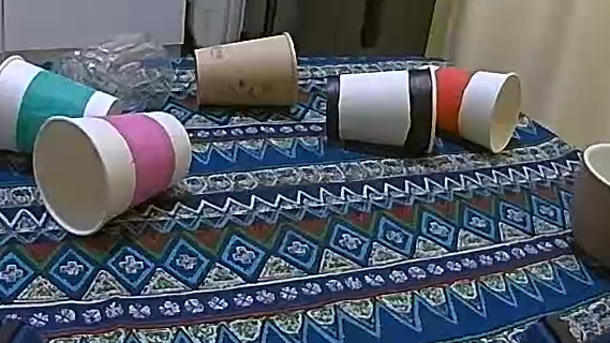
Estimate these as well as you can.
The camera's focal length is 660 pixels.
Any idea how wide the beige cup at pixel 238,74 is in centimetres? 5.8 cm
What would a ruler say the beige cup at pixel 238,74 is, lengthwise in centimetres? 9.1 cm
What depth does the camera see the teal-banded cup at pixel 24,93 at in centimetres? 45.5 cm
